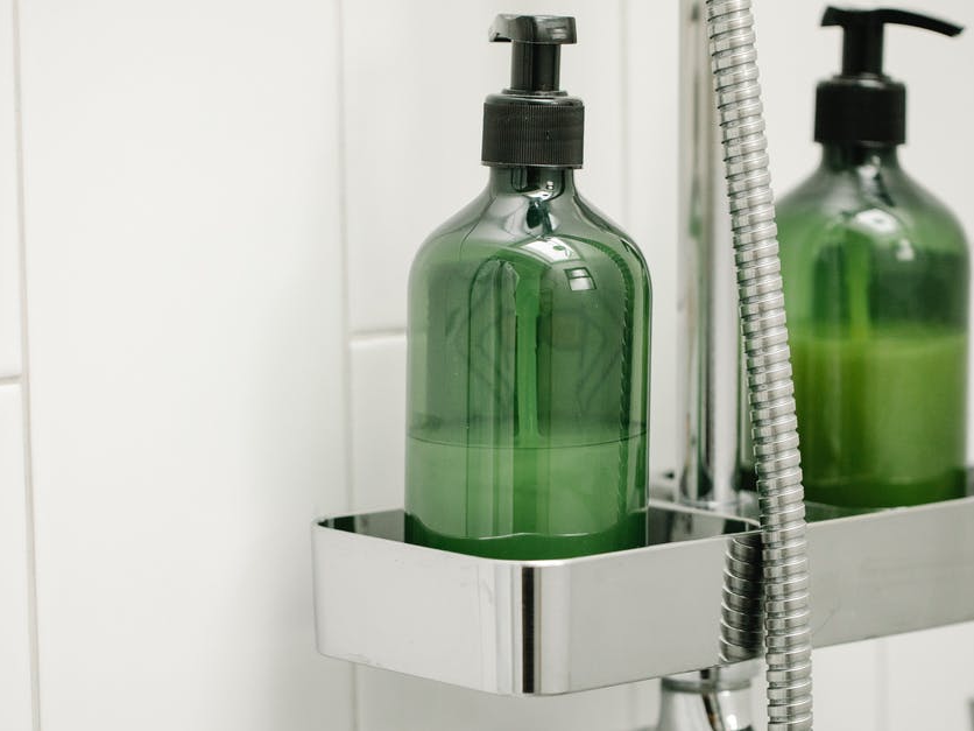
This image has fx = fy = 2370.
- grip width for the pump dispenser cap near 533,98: 2.6 centimeters
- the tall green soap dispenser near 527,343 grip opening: 6.5 centimeters
